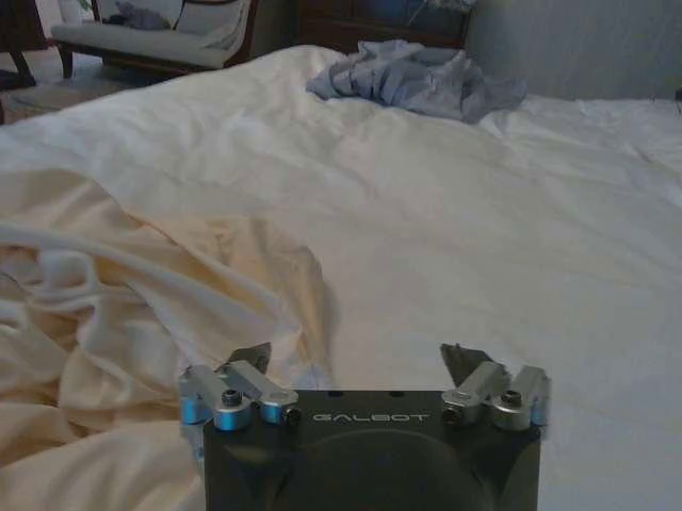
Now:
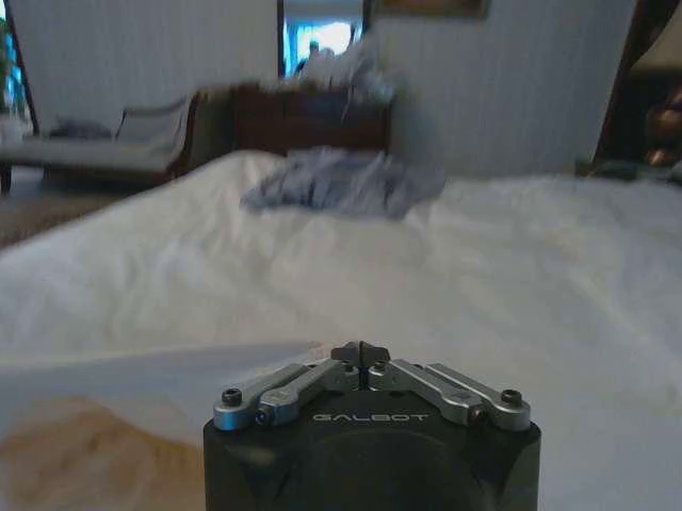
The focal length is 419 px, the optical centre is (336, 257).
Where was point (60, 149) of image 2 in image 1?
[119, 34]
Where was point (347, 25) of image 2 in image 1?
out of view
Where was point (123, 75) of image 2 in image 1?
out of view
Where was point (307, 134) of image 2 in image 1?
[373, 40]
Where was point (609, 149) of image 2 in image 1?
out of view
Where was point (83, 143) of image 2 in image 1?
[142, 30]
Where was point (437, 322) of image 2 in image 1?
[516, 215]
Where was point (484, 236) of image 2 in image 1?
[569, 147]
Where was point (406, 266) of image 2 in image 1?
[482, 163]
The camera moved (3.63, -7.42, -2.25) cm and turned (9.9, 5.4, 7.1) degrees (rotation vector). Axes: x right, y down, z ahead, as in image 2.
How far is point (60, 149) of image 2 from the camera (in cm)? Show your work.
In image 1: (119, 34)
Lens distortion: small
Without the rotation = (119, 34) rotated by (-9.9, -5.4, -7.1) degrees = (62, 140)
Parallax in y = 140 - 149 = -9 px, too small to triangulate
Depth by eye ~ 314.5 cm
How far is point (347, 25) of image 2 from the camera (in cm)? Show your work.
In image 1: out of view, so can't triangulate
Depth by eye ~ 311.9 cm
